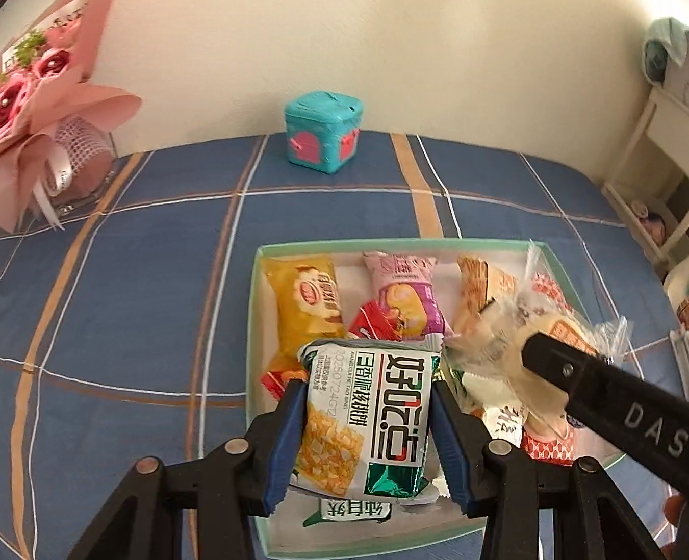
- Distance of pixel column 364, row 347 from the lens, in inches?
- It's roughly 4.7 in from the lens.
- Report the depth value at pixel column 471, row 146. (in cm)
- The camera is 46.6 cm from pixel column 471, row 146.
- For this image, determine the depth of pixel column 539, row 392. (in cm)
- The depth is 12.6 cm.
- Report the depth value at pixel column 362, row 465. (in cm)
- 9.5 cm from the camera.
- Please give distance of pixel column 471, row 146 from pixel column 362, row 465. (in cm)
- ~51.6 cm
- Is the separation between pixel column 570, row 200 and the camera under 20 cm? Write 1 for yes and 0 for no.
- 0
